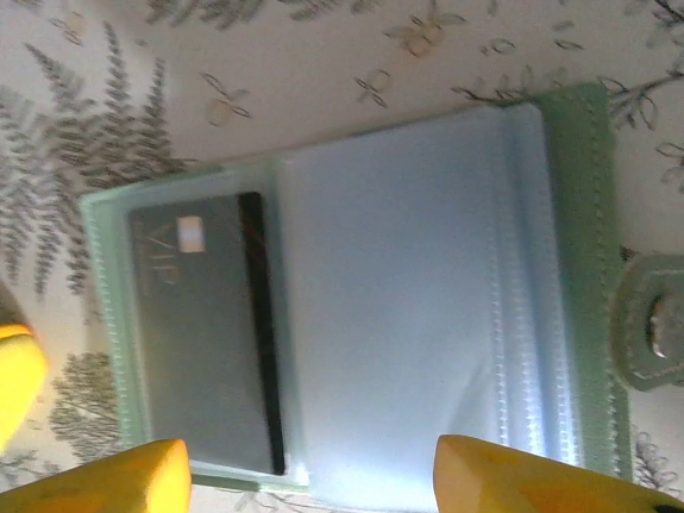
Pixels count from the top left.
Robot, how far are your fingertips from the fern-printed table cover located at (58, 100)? About 16.5 cm from the fern-printed table cover located at (58, 100).
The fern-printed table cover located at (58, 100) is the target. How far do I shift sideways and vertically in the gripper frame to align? In the gripper's own frame, pointing the fingers straight at the fern-printed table cover located at (58, 100) calls for a shift of 9.5 cm to the left and 6.1 cm up.
